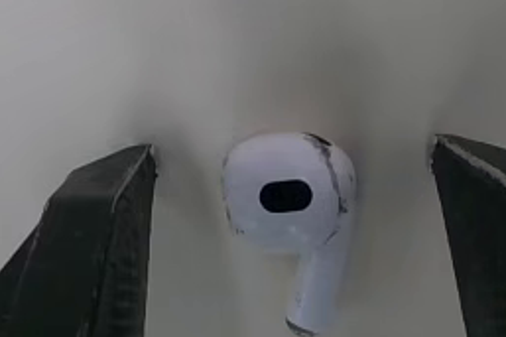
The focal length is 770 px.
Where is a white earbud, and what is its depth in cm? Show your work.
Pixel: (286, 180)
Opposite edges: (243, 235), (351, 235)
Apparent size = 351 - 243 = 108 px
Physical size ≈ 1.5 cm
Depth = focal length * physical size / apparent size = 770 * 1.5 / 108 = 10.7 cm
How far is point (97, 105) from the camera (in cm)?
10.5
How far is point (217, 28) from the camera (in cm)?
10.1
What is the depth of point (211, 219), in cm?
11.0
